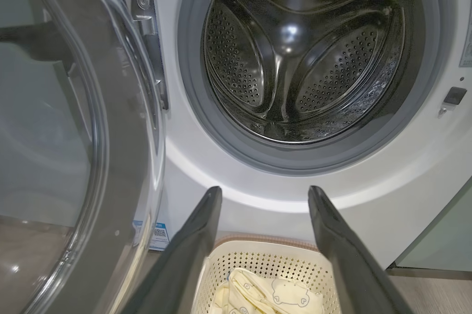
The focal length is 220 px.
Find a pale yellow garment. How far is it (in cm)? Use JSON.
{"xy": [263, 303], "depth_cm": 40.2}
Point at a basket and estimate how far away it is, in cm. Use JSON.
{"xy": [273, 260], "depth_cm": 48.9}
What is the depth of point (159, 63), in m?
0.29
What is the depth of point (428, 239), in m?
0.46
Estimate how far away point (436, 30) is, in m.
0.24
